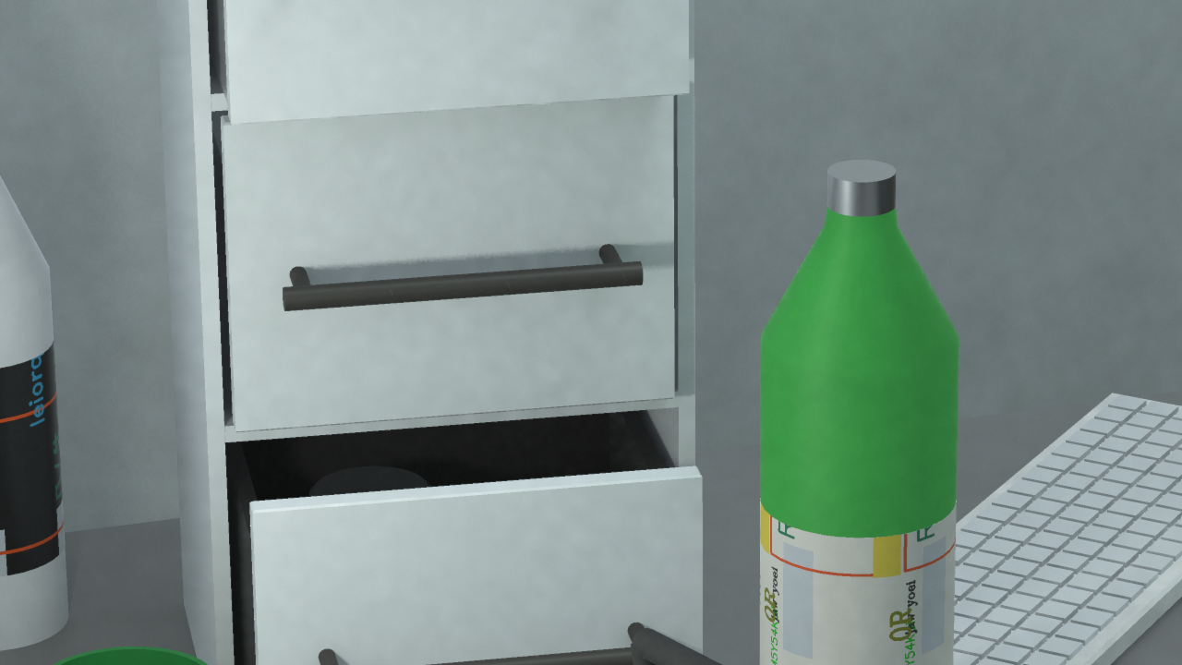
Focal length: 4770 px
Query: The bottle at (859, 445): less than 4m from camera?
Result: Yes
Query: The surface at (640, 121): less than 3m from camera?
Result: Yes
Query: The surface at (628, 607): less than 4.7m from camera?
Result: Yes
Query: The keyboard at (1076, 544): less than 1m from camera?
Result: No
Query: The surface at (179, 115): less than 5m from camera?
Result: Yes
